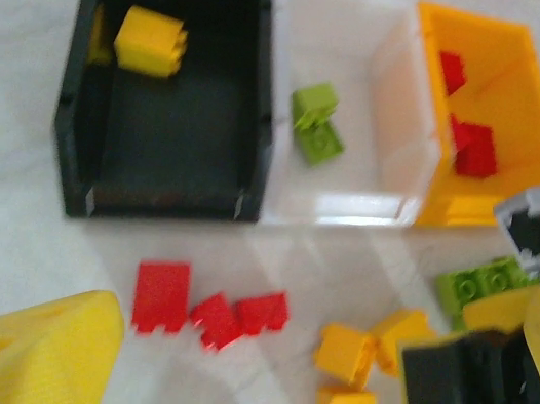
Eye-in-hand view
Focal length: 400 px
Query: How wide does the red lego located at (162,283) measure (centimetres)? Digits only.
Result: 3.1
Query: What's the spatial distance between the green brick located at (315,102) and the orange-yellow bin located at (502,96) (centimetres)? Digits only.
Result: 19.6
